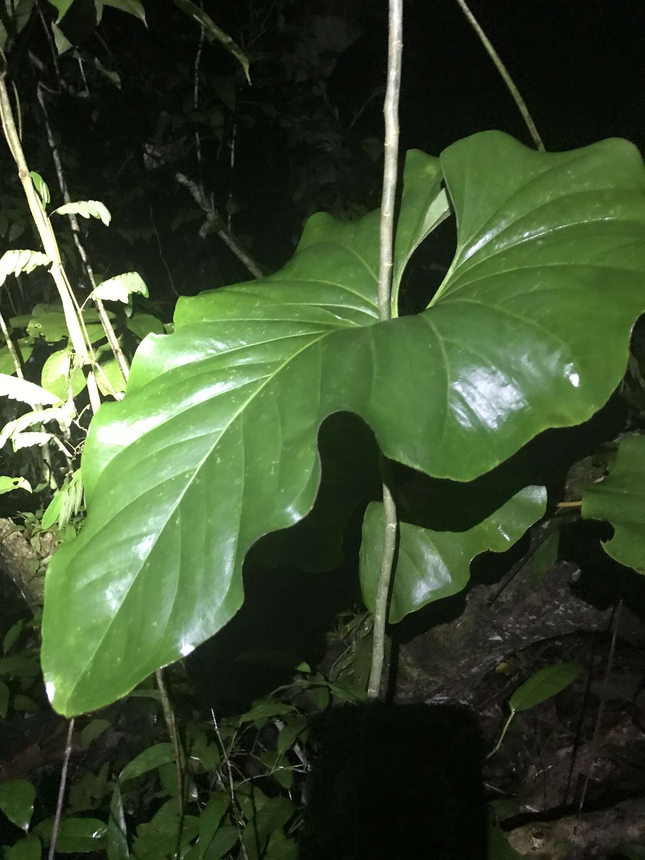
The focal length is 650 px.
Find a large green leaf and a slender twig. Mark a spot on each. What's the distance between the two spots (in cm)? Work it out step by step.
Large green leaf: pixel (439, 552), depth ≈ 70.8 cm
Slender twig: pixel (602, 704), depth ≈ 86.2 cm
Offset in the image plane ≈ 33.8 cm
Depth offset = 86.2 − 70.8 = 15.4 cm
Straight-line distance = √(offset in the image plane² + depth offset²) = √(33.8² + 15.4²) = 37.1 cm
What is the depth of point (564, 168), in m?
0.582
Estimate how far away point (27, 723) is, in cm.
102.3
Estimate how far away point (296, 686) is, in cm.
95.0
